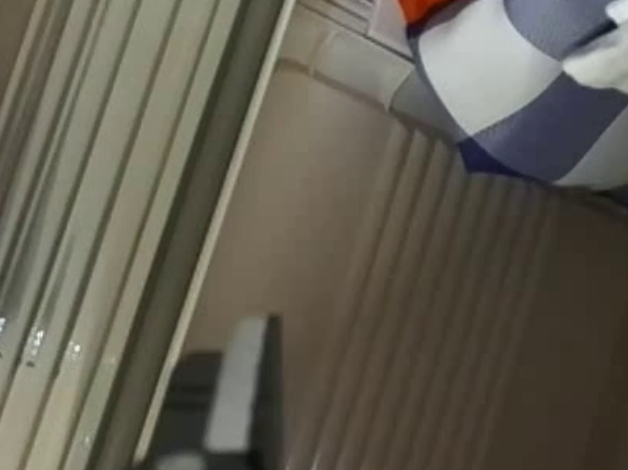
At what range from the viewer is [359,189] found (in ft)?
1.333

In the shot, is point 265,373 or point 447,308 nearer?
point 265,373

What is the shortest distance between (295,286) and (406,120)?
7.4 centimetres

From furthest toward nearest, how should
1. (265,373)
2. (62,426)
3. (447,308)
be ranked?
(447,308) > (62,426) > (265,373)

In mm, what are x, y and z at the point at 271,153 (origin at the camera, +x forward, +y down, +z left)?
(385, -27, 14)

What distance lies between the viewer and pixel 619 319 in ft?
1.582

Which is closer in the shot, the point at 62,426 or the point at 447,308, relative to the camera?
the point at 62,426

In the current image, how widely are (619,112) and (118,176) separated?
0.167m

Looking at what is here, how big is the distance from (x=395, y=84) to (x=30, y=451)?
178 mm

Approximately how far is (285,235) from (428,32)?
0.083 metres

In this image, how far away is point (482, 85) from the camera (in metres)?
0.367

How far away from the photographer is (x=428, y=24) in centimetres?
38.3

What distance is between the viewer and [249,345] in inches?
5.77

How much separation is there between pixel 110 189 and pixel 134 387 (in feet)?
0.183

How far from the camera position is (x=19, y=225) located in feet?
1.016

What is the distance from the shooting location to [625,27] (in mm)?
332

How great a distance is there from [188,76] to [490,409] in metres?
0.199

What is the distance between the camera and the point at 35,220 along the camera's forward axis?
31.2cm

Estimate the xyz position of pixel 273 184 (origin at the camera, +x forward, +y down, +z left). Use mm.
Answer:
(387, -17, 14)

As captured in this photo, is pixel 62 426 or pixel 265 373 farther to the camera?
pixel 62 426

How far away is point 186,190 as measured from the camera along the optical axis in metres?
0.326

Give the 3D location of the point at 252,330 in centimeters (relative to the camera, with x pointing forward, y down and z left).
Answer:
(15.1, 1.3, 0.8)

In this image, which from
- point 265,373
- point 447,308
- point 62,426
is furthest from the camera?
point 447,308
